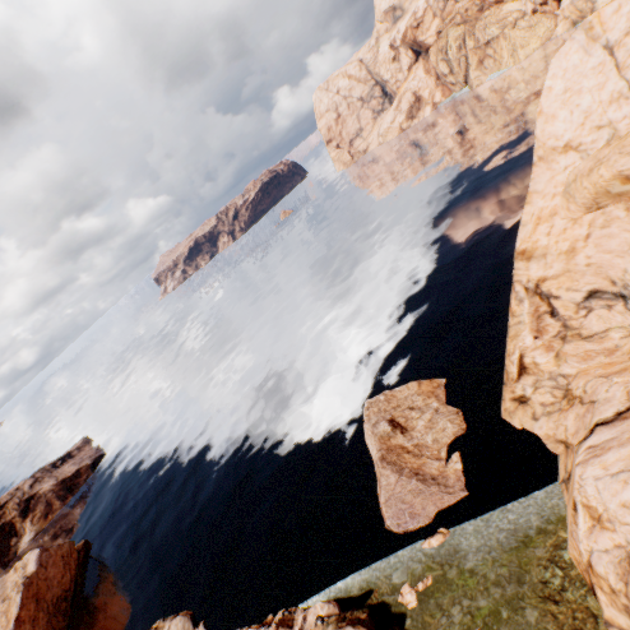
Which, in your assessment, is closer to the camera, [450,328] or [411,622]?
[411,622]

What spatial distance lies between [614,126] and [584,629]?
2507 centimetres

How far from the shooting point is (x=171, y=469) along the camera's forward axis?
58643mm

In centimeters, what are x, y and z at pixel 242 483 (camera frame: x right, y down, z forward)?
(-823, 1914, 4518)

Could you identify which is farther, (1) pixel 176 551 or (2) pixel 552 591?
(1) pixel 176 551

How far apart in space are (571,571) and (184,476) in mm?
47285

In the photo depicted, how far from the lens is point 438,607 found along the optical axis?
22.5 metres

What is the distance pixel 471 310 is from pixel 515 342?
1338 centimetres

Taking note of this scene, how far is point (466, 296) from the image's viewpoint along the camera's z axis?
46057 mm

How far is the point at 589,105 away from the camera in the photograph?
80.4 feet

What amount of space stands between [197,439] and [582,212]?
55164mm

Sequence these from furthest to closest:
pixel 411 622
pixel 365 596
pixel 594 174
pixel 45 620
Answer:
pixel 45 620 → pixel 365 596 → pixel 594 174 → pixel 411 622

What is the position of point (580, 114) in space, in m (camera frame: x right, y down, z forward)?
(15.54, -11.75, 25.14)

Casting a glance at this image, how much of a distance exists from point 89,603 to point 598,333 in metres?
58.6

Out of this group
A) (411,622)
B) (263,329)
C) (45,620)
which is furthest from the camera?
(263,329)

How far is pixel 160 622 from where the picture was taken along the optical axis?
34680mm

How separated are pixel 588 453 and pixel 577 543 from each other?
4.32m

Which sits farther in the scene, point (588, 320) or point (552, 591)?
point (588, 320)

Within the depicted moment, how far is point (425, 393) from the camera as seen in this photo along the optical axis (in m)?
37.2

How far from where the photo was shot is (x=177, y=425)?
69876mm

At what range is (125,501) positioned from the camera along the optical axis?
60135mm

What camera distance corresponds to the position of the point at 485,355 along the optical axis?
37.5 meters

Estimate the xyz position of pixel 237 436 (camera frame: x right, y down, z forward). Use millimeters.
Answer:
(-10471, 16440, 53862)
